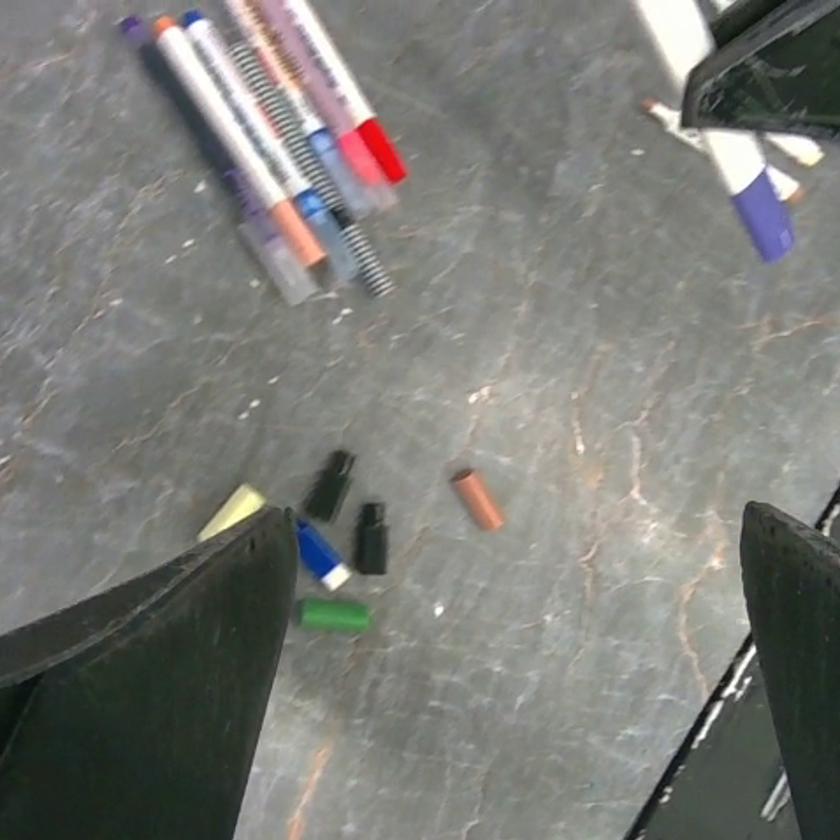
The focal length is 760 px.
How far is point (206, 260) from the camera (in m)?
0.34
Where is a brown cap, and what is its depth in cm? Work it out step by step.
Pixel: (478, 501)
Endpoints: (459, 471), (496, 529)
Size in the image = sqrt((496 - 459)^2 + (529 - 471)^2) = 69 px
Actual size ≈ 3.4 cm
Depth = focal length * actual size / size in the image = 760 * 3.4 / 69 = 37.4 cm
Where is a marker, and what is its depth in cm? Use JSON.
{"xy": [174, 44], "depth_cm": 33.1}
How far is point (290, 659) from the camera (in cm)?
34.9
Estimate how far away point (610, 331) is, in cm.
41.3
